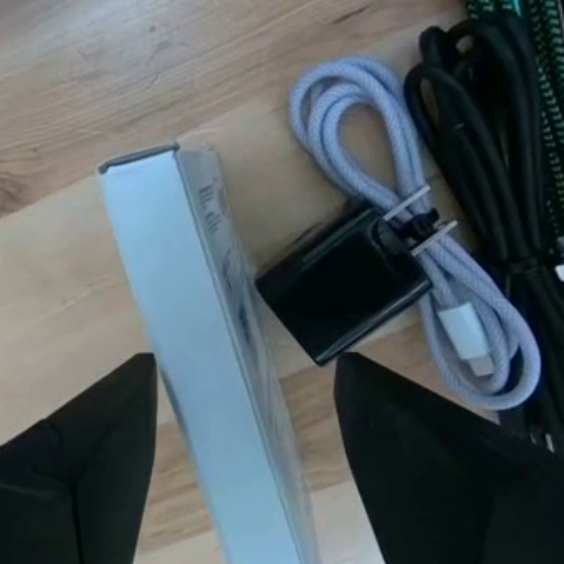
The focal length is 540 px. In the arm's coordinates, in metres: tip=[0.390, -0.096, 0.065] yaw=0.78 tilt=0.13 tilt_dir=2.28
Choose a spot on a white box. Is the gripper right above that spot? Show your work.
White box: at (207, 346)
Where the gripper would land: (252, 378)
Error right in the image ≈ -0.010 m
Error up in the image ≈ 0.011 m
Image right, in the arm's axes = (cos(yaw), sin(yaw)) = (cos(0.78), sin(0.78)) = (0.711, 0.703)
Image up, in the arm's axes = (-sin(yaw), cos(yaw)) = (-0.703, 0.711)
Move = error right * image right + error up * image up = -0.010 * (0.711, 0.703) + 0.011 * (-0.703, 0.711) = (-0.015, 0.001) m
New position = tip + move = (0.390, -0.096) + (-0.015, 0.001) = (0.375, -0.095) m
Distance to move = sqrt((-0.015)^2 + 0.001^2) = 0.015 m
Lined up (within 0.02 m)? 0.015 < 0.02, so yes
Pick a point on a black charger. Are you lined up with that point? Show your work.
Black charger: at (341, 287)
Where the gripper would land: (252, 378)
Error right in the image ≈ 0.027 m
Error up in the image ≈ 0.010 m
Image right, in the arm's axes = (cos(yaw), sin(yaw)) = (cos(0.78), sin(0.78)) = (0.711, 0.703)
Image up, in the arm's axes = (-sin(yaw), cos(yaw)) = (-0.703, 0.711)
Move = error right * image right + error up * image up = 0.027 * (0.711, 0.703) + 0.010 * (-0.703, 0.711) = (0.012, 0.026) m
New position = tip + move = (0.390, -0.096) + (0.012, 0.026) = (0.402, -0.070) m
Distance to move = sqrt(0.012^2 + 0.026^2) = 0.029 m
Lined up (within 0.02 m)? 0.029 >= 0.02, so no
